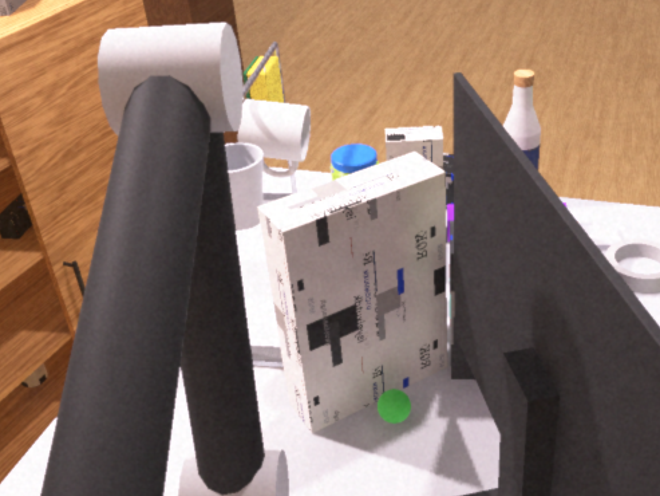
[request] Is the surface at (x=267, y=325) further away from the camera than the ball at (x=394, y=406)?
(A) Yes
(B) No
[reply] A
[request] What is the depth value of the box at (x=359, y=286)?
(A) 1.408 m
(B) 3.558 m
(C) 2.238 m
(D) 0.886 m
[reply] D
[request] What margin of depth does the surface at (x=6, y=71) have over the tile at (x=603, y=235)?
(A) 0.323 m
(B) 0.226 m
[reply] B
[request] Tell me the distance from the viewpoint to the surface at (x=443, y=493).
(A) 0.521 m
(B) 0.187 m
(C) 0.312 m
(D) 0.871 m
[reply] D
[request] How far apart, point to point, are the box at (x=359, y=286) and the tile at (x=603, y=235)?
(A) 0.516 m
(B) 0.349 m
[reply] A
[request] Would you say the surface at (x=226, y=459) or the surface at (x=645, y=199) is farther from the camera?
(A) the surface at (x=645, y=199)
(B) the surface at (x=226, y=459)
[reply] A
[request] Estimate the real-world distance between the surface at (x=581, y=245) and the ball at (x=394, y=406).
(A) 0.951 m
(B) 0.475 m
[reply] B
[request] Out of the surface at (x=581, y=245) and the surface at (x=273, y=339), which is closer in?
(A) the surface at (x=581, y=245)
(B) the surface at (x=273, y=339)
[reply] A
